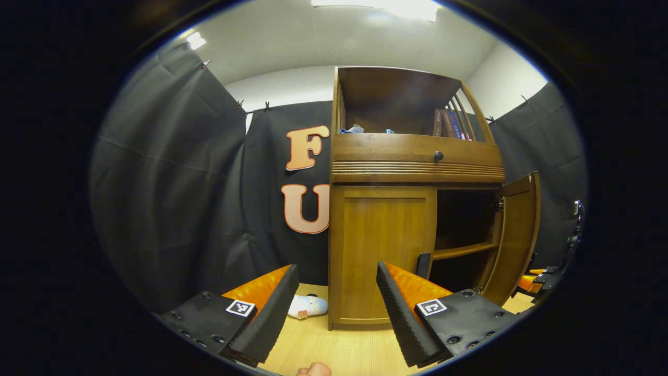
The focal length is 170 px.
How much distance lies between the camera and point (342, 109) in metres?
0.647

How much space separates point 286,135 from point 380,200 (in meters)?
0.867

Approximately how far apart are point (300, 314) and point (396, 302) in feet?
2.030

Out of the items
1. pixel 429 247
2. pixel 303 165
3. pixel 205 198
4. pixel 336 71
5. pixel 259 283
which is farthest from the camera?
pixel 303 165

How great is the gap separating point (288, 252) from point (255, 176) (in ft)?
1.920

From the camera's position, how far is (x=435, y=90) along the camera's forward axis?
579mm

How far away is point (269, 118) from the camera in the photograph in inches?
42.50

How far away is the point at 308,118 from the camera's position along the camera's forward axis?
3.397ft

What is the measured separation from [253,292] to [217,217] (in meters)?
0.876

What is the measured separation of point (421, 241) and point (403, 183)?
0.177 meters

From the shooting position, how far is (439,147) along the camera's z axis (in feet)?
1.275

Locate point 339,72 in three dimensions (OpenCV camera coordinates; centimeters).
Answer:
(2.9, -59.9, 57.1)

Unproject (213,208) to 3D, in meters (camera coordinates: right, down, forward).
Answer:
(-0.637, 0.107, 0.718)

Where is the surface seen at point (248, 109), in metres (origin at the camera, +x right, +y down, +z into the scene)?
(-0.701, -0.764, 1.108)

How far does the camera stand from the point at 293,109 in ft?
3.536

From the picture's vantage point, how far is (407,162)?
1.310ft

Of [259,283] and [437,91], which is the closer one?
[259,283]

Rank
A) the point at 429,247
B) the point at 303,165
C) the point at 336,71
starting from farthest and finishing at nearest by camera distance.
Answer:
the point at 303,165, the point at 336,71, the point at 429,247

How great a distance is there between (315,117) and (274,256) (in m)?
1.085

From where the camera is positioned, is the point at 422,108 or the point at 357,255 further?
the point at 422,108

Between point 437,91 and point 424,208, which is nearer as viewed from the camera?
point 424,208

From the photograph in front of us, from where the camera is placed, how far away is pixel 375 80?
599mm

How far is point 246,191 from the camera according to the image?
0.955 metres
